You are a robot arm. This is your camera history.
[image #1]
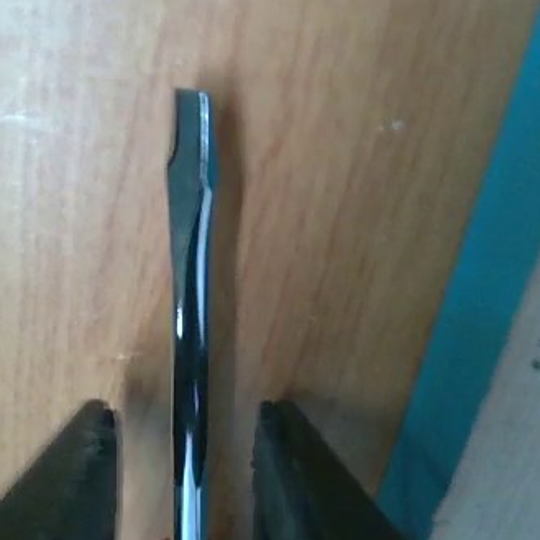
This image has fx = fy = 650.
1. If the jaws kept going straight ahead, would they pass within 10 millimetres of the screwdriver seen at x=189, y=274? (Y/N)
N.
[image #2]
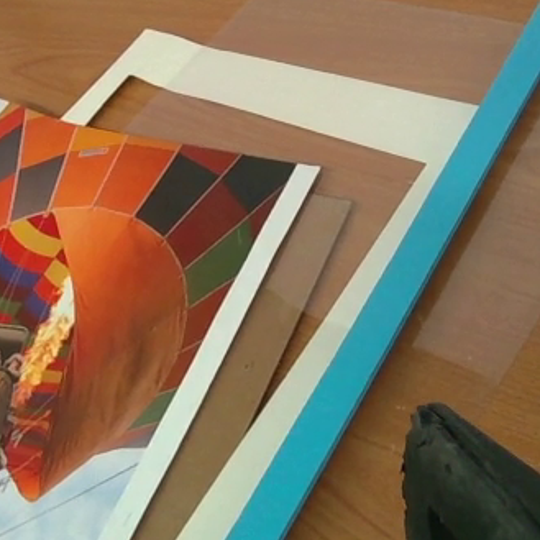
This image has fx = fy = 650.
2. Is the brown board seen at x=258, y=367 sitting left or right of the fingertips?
Right.
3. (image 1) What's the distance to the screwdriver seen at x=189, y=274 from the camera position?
Roughly 88 millimetres.
